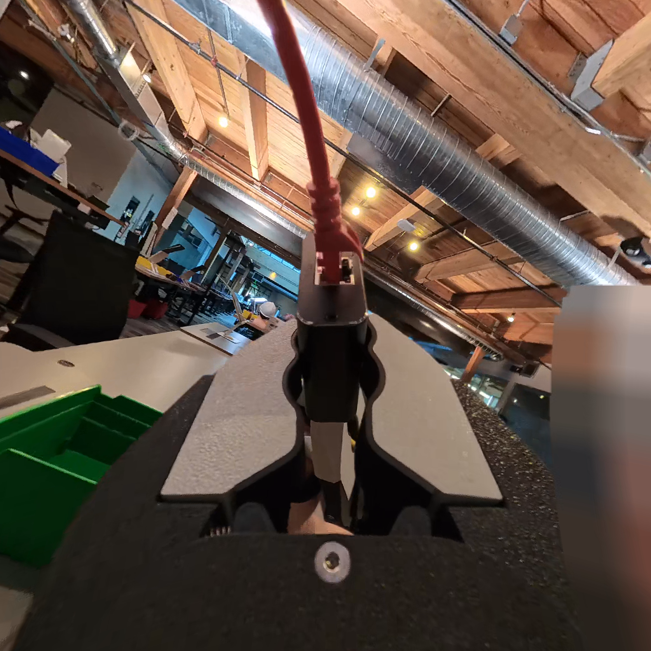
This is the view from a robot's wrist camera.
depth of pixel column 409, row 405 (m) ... 0.082
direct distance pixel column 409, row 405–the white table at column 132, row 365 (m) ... 1.130
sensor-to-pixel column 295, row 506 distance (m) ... 0.201
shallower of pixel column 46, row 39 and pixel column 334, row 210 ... pixel column 334, row 210
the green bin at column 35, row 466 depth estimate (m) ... 0.289
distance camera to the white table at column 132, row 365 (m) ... 1.013
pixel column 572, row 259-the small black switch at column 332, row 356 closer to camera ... small black switch at column 332, row 356
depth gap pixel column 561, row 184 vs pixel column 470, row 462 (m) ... 2.224
